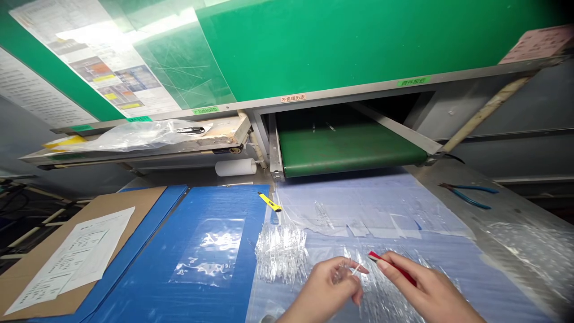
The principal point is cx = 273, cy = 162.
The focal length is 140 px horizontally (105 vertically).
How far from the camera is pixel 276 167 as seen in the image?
0.458 metres

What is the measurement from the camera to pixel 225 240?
423mm

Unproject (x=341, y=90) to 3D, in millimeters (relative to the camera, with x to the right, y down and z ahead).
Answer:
(175, -247, 364)

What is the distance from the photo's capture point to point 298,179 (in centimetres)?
57.1

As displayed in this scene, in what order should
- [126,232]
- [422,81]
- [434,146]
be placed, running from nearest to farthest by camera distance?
[422,81] → [434,146] → [126,232]

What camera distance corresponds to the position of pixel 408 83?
0.351 m

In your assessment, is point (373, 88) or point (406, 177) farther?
point (406, 177)

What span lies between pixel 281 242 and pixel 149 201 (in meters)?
0.628

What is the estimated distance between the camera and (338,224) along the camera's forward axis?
402 millimetres

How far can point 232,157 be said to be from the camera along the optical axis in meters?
0.689

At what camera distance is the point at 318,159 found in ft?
1.531

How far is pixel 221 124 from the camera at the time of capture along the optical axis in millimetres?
494

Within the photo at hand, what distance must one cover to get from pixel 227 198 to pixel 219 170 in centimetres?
16.4

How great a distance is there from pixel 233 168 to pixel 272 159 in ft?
0.711

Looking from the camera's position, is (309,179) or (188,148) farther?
(309,179)

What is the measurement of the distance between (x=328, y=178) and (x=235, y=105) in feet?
1.539

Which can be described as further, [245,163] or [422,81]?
[245,163]

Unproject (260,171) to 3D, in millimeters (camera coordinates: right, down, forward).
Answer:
(-64, 56, 740)

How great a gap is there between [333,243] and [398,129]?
0.531m

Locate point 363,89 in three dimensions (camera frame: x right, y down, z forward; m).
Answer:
(0.227, -0.246, 0.355)

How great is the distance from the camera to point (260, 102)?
409 millimetres

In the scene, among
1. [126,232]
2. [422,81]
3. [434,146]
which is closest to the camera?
[422,81]

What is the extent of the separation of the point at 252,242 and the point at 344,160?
42.3 centimetres
